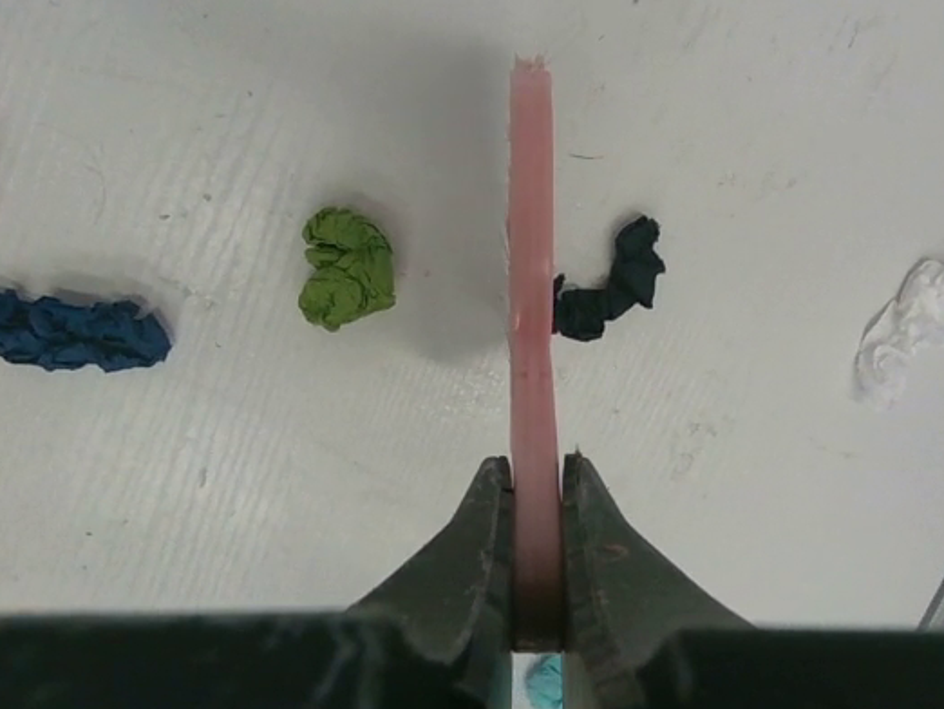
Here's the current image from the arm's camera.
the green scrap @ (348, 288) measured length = 43 millimetres
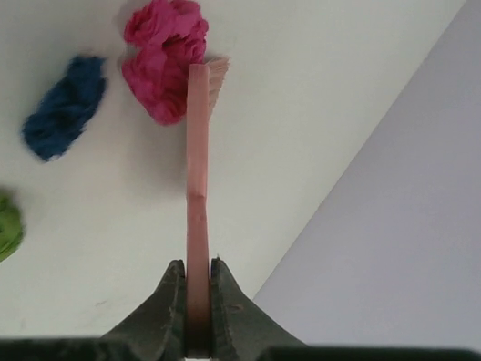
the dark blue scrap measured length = 58 millimetres
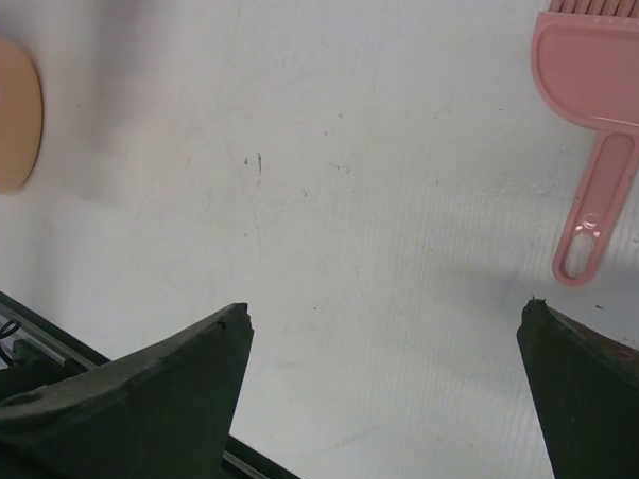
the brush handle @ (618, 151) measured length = 80 millimetres
